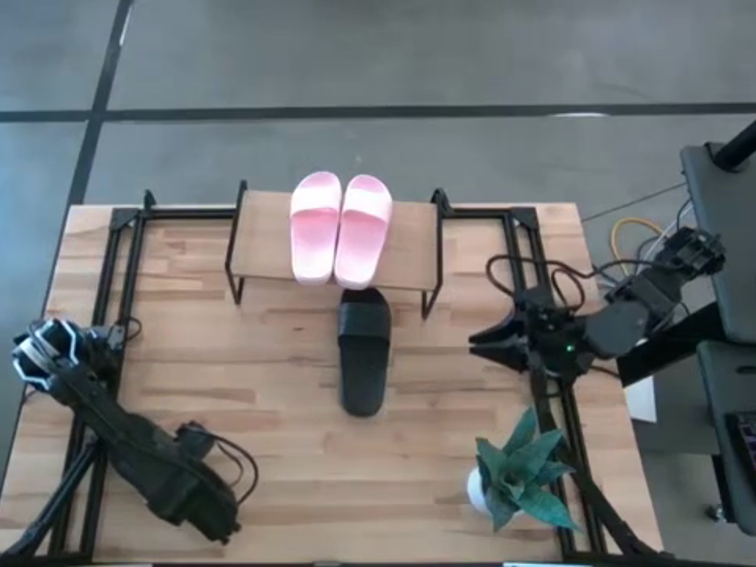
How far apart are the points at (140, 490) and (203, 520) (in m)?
0.118
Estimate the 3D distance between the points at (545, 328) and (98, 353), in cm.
73.9
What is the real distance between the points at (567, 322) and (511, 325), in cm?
7.8
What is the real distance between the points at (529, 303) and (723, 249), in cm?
33.5
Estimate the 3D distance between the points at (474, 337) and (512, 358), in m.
0.063
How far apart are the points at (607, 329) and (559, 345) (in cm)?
9.0
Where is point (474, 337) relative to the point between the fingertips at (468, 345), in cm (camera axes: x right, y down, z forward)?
1.1, -1.2, 0.3
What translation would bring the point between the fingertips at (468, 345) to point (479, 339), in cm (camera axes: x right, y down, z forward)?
1.8, -0.9, 0.3
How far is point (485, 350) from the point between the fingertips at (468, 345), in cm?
3.4
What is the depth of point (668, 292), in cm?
67.7
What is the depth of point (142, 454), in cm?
61.9
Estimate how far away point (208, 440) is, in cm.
79.9
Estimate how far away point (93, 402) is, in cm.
61.7
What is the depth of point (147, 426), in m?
0.788
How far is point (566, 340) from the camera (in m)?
0.696
